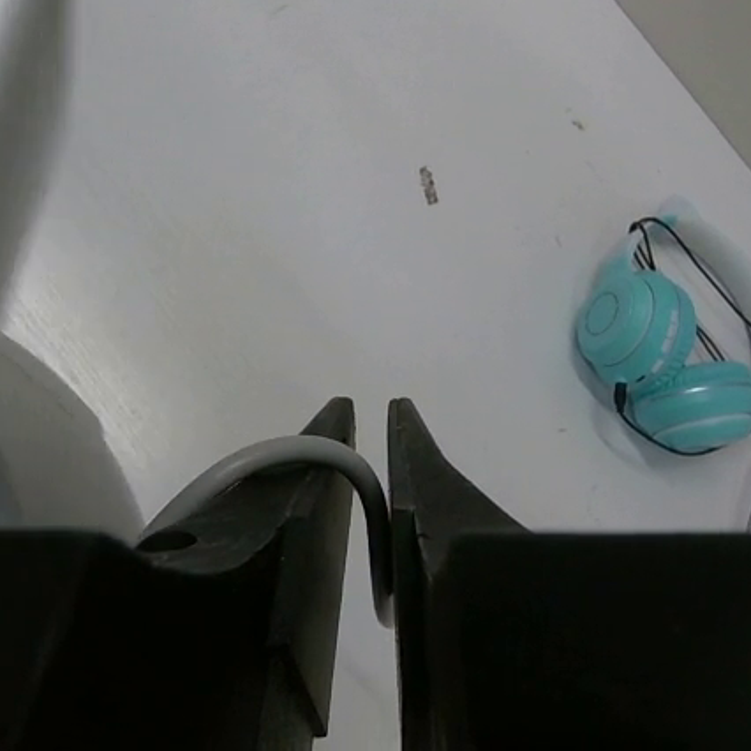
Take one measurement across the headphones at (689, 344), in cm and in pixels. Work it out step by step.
Real size ≈ 16.4 cm
Edge pixels: (623, 239), (746, 435)
Size in the image = sqrt((746 - 623)^2 + (435 - 239)^2) = 231 px
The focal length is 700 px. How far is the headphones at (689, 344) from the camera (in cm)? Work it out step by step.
Depth = focal length * real size / size in the image = 700 * 16.4 / 231 = 49.7 cm
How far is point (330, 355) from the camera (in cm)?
45.5
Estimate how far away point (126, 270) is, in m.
0.42
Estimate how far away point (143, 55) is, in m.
0.47
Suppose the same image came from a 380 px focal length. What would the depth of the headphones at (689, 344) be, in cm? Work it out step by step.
Depth = focal length * real size / size in the image = 380 * 16.4 / 231 = 27.0 cm
